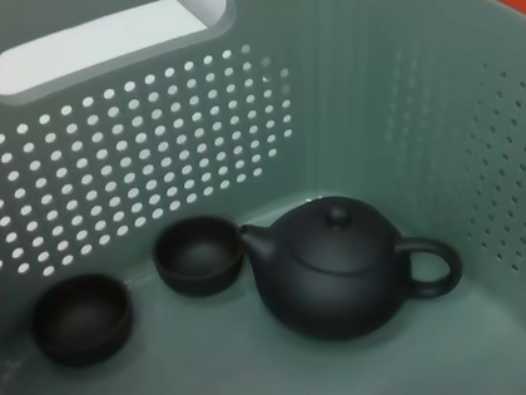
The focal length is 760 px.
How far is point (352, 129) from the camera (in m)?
0.447
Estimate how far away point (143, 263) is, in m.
0.426
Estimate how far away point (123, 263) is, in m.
0.416
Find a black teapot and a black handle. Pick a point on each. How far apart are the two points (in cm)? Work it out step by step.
Black teapot: pixel (333, 271), depth ≈ 37.8 cm
Black handle: pixel (408, 246), depth ≈ 40.2 cm
Gap across the image ≈ 4.0 cm
Depth gap = 40.2 - 37.8 = 2.4 cm
Straight-line distance = √(gap across the image² + depth gap²) = √(4.0² + 2.4²) = 4.7 cm
